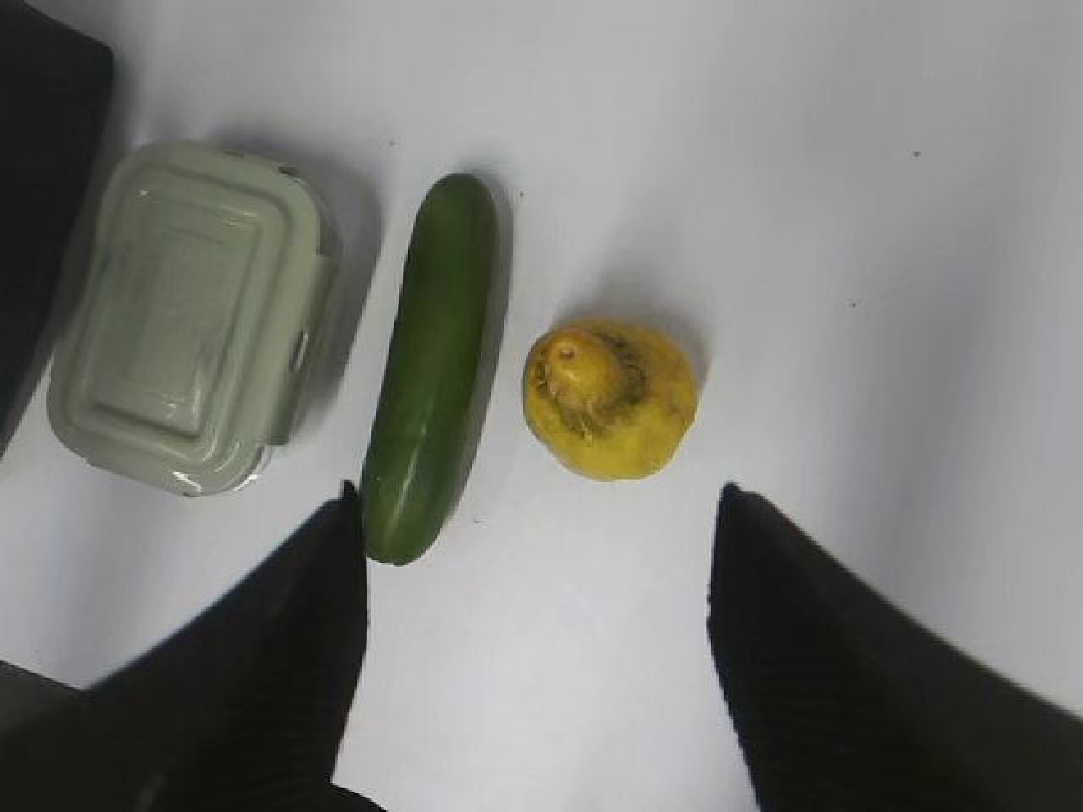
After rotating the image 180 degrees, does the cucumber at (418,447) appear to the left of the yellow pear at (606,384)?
No.

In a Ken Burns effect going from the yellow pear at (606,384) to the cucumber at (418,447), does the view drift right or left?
Left.

